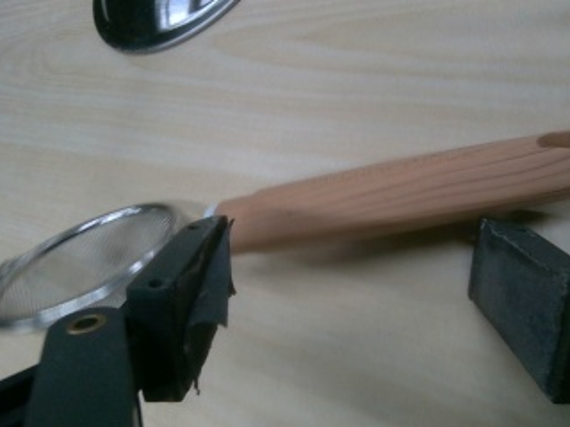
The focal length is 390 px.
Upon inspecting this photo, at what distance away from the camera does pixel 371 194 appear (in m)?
0.11

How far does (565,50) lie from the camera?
10.9 centimetres

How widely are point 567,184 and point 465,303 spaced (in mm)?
41

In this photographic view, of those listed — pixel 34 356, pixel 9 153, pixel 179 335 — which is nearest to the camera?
pixel 179 335

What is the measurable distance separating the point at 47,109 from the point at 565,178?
274 millimetres

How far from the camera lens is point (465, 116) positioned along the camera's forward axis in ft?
0.39

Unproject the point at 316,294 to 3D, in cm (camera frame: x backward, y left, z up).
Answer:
(-12.9, -1.1, -2.7)

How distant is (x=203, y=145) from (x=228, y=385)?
9.9 cm

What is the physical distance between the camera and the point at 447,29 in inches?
5.10

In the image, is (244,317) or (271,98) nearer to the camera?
(244,317)

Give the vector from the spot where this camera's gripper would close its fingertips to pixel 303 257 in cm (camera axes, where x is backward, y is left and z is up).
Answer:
(-2.3, 1.1, -0.9)

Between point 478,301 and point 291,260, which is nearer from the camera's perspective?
point 478,301

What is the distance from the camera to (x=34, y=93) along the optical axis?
0.865ft

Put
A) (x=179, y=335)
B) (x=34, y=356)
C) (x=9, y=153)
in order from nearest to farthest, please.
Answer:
1. (x=179, y=335)
2. (x=34, y=356)
3. (x=9, y=153)

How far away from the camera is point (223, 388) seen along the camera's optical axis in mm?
138

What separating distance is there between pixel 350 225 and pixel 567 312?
59 mm

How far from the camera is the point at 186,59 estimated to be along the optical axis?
0.641 feet

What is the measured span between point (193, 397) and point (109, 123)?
0.484ft

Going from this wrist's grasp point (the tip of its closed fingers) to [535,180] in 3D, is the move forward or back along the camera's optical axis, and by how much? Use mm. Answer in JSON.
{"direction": "back", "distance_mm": 25}

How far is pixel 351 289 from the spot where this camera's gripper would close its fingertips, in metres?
0.02

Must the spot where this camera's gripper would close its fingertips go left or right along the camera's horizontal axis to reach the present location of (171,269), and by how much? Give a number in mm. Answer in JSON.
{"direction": "left", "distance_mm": 39}

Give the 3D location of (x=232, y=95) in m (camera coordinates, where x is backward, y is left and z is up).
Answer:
(-0.173, 0.023, 0.052)

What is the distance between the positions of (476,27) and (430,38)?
15 millimetres

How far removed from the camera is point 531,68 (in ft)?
0.37

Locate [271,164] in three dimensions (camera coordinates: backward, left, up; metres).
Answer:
(-0.152, 0.005, 0.019)

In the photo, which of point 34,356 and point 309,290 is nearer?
point 309,290

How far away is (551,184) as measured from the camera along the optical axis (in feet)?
0.30
